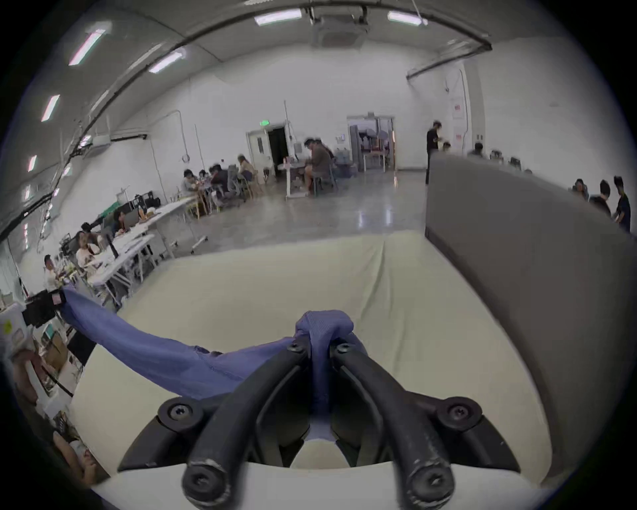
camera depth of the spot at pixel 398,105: 486.3 centimeters
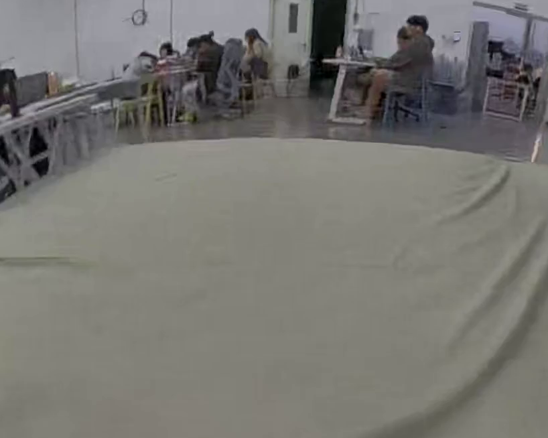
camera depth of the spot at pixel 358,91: 458.7 centimeters
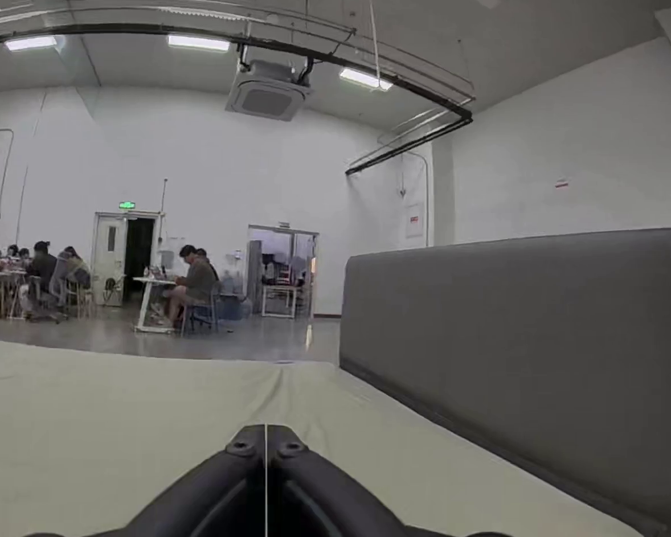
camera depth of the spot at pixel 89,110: 517.6 centimeters
